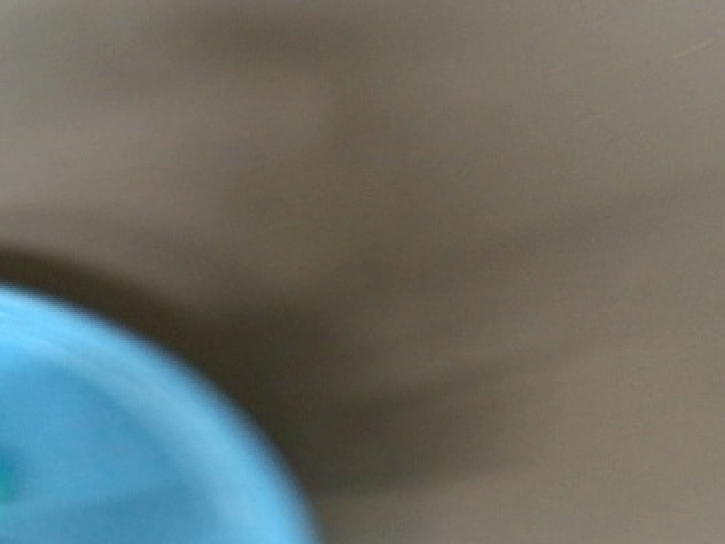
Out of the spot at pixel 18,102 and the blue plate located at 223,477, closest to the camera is the spot at pixel 18,102.
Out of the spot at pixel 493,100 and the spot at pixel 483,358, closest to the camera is the spot at pixel 493,100.
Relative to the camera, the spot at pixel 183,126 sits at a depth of 0.172m.
